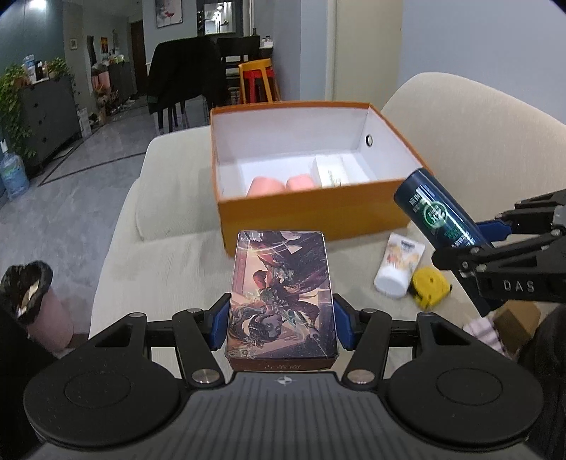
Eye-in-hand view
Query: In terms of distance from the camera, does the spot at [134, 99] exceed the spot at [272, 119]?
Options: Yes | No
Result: Yes
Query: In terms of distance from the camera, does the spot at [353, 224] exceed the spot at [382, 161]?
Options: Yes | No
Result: No
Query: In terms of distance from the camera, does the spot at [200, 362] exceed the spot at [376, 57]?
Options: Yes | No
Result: No
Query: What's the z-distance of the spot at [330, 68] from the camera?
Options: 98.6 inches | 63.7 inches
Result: 63.7 inches
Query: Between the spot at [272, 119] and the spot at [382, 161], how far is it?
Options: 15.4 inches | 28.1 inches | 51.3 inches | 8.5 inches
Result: 8.5 inches
